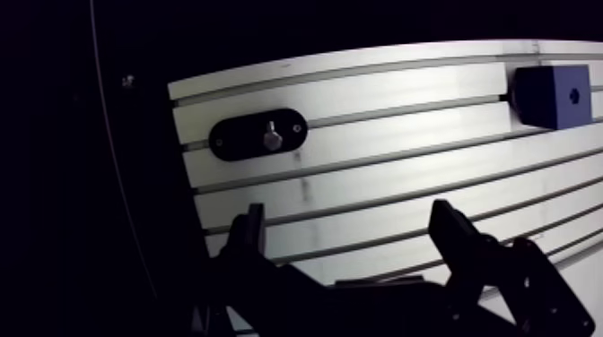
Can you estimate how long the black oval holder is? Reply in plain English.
Around 10.5 centimeters, longest side.

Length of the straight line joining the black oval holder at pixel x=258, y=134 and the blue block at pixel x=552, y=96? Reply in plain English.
~33.8 centimeters

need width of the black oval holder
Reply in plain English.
Looks like 4.6 centimeters.

